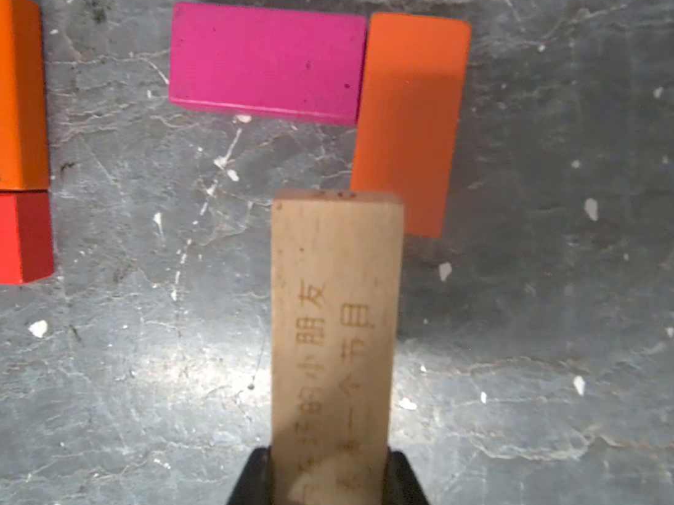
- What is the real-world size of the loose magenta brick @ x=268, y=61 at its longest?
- ~6.0 cm.
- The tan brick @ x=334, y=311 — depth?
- ~8.2 cm.
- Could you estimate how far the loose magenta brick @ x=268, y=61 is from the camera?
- ~12.8 cm.
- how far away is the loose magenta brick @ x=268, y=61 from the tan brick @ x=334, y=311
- ~8.2 cm.
